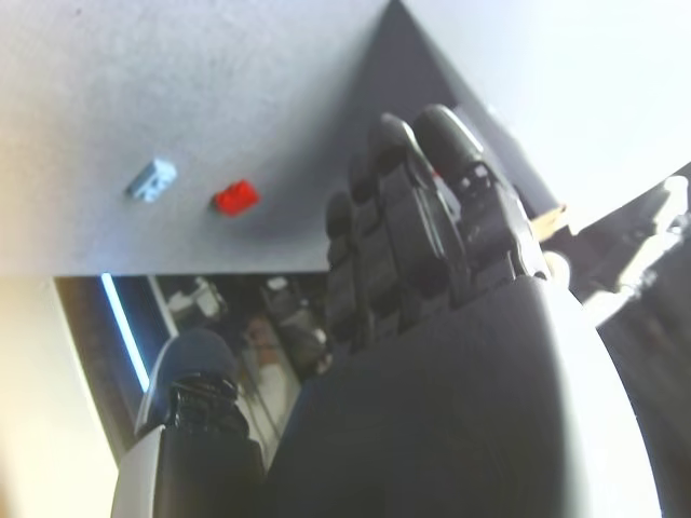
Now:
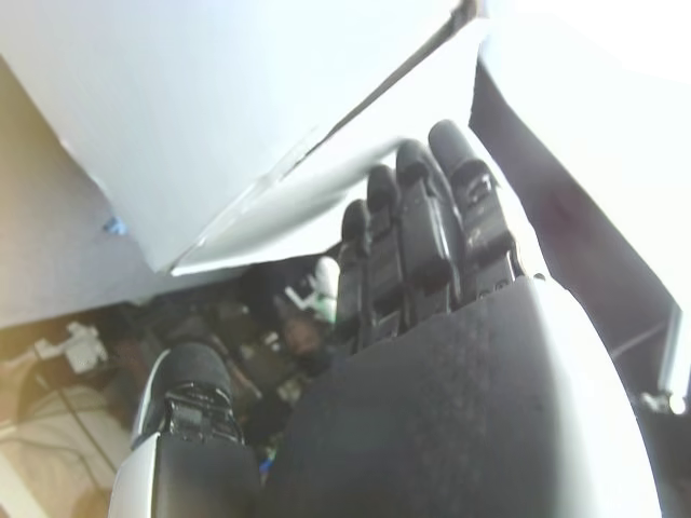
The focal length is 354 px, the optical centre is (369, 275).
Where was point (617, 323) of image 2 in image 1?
out of view
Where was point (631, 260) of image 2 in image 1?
out of view
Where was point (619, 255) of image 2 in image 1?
out of view
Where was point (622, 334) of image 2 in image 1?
out of view
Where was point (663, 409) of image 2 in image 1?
out of view
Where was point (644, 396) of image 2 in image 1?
out of view
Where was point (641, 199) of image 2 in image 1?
out of view
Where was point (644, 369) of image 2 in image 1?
out of view
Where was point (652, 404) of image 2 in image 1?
out of view
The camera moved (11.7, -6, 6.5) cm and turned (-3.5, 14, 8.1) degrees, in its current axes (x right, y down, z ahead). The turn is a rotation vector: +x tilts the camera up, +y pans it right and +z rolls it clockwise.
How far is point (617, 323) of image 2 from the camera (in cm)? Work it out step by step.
Same point in image 1: out of view, so can't triangulate
Estimated depth ~ 44.3 cm
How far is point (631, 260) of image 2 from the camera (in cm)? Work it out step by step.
Same point in image 1: out of view, so can't triangulate
Estimated depth ~ 42.5 cm
